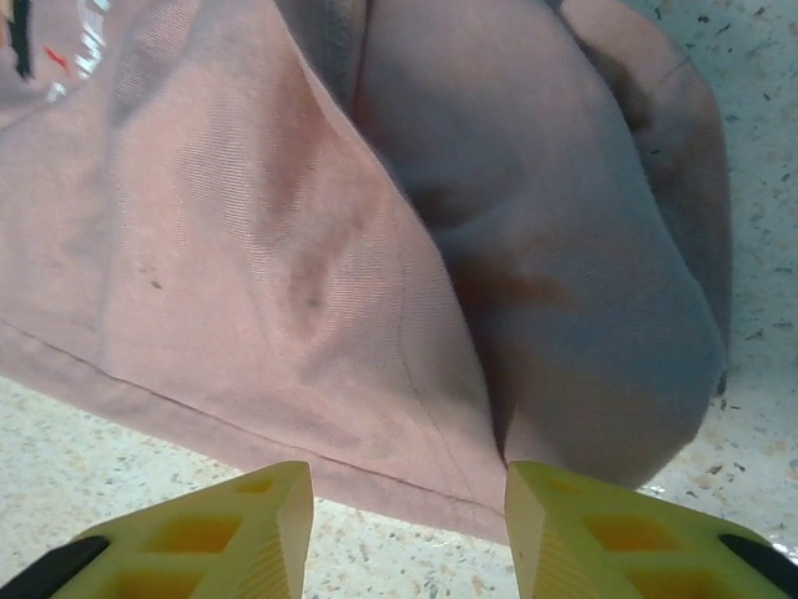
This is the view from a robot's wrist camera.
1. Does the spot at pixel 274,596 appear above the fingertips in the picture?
no
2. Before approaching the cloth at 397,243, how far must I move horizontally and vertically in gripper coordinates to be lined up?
3mm to the left; 31mm up
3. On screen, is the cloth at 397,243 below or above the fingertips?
above
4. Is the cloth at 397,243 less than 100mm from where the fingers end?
yes
